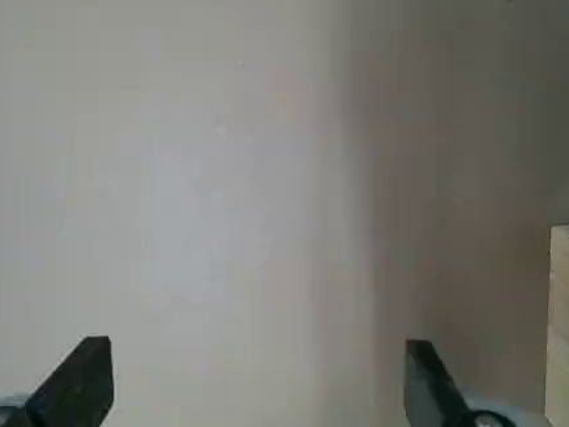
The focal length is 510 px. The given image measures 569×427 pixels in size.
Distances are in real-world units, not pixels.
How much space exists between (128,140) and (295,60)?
20.9cm

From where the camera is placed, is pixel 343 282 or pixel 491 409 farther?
pixel 491 409

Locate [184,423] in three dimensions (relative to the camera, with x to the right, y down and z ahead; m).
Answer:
(-0.129, 0.271, 0.669)

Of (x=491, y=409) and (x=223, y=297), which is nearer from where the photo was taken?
(x=223, y=297)

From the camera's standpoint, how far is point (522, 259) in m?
0.609

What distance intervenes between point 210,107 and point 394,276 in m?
0.294

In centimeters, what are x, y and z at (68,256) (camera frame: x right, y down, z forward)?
(-25.8, 5.1, 60.9)

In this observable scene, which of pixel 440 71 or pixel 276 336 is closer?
pixel 440 71

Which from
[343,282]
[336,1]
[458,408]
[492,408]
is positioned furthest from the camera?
[492,408]

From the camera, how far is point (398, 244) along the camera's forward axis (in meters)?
0.604

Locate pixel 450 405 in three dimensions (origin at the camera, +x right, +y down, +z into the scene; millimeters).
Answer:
(35, 40, 108)

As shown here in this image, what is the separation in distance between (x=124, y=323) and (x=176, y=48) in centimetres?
33.6

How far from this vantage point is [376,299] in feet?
2.043

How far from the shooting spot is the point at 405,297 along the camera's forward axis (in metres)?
0.622

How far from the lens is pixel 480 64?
54.9 cm

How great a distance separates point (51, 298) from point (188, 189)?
220mm

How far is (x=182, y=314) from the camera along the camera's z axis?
62.8cm

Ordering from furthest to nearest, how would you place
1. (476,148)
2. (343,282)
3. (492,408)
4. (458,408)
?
1. (492,408)
2. (343,282)
3. (476,148)
4. (458,408)

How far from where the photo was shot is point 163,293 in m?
0.621

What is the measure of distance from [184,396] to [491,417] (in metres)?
0.615

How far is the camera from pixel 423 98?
0.559 meters

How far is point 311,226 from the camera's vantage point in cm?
59.9

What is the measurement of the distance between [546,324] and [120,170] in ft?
1.798
